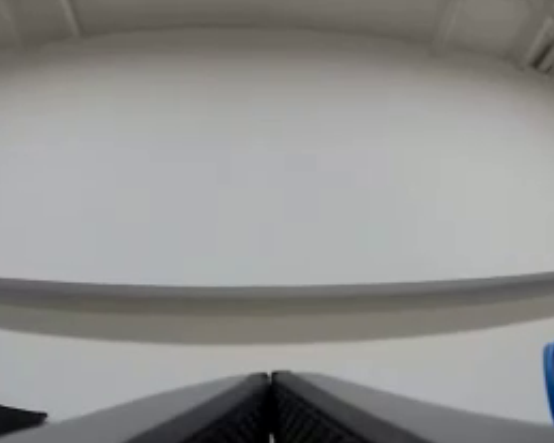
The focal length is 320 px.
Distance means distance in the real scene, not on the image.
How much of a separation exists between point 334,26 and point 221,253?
1599mm

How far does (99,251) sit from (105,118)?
66.1cm

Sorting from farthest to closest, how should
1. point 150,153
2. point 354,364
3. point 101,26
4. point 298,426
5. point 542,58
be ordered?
point 542,58, point 101,26, point 150,153, point 354,364, point 298,426

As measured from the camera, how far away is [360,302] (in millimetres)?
1101

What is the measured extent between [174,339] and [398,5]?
81.66 inches

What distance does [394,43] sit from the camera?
1817 millimetres

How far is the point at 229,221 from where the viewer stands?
1.055 meters

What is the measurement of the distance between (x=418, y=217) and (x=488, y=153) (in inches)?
24.56

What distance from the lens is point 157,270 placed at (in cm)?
94.1

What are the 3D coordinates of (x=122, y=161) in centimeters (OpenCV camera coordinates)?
(-59.3, -23.3, 115.3)

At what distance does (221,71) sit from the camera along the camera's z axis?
1496mm

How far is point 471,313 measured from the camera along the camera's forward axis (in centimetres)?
110.5

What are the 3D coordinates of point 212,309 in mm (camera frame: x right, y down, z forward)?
(-213, 296, 1046)

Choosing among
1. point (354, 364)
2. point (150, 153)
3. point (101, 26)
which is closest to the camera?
point (354, 364)

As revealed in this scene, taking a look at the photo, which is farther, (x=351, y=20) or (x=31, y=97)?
(x=351, y=20)

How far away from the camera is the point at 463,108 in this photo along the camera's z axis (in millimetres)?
1535

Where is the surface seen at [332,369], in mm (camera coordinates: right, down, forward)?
(182, 474, 979)

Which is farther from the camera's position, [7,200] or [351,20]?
[351,20]

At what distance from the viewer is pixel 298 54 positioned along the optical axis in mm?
1632

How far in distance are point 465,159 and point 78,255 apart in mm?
1587

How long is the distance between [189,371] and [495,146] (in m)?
1.648

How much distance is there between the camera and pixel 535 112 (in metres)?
1.637

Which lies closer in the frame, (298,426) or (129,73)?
(298,426)
